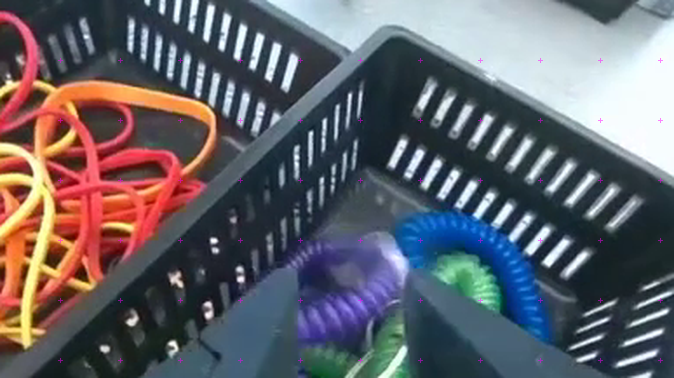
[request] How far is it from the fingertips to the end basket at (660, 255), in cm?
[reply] approx. 10.4 cm
